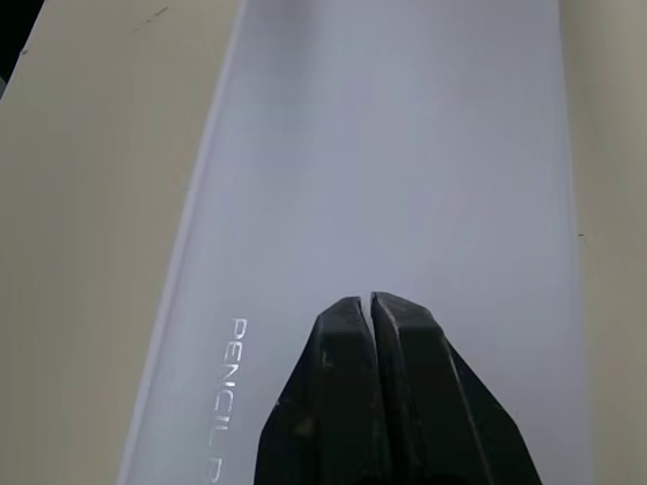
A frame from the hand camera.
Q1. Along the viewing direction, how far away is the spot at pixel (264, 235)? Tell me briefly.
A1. Estimated at 0.119 m.

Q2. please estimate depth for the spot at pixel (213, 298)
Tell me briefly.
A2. The depth is 0.114 m.

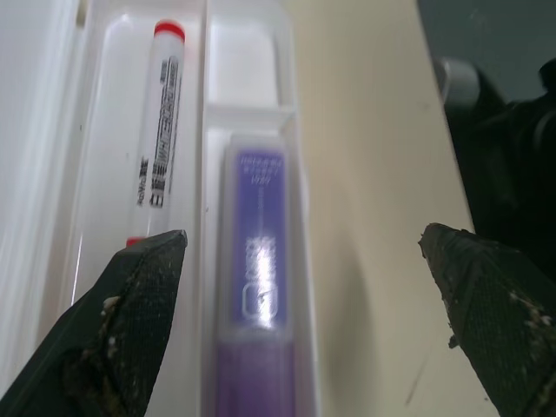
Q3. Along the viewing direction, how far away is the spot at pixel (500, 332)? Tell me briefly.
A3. Estimated at 0.068 m.

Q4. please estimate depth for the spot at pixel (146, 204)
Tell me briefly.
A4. The depth is 0.120 m.

